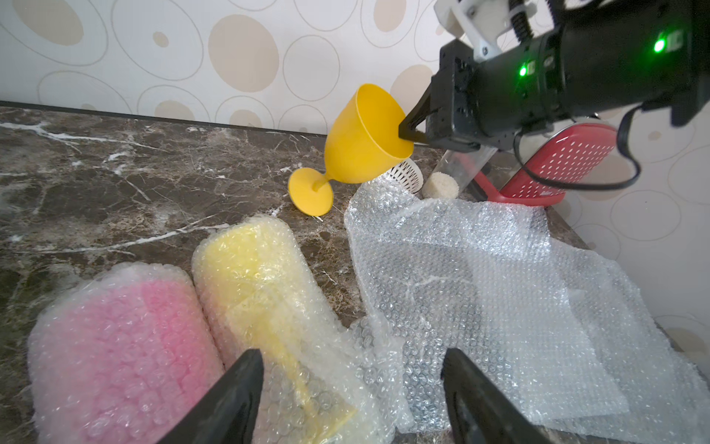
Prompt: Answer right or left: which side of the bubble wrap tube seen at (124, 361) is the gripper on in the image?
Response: right

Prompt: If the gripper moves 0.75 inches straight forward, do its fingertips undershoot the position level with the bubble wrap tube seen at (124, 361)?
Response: yes

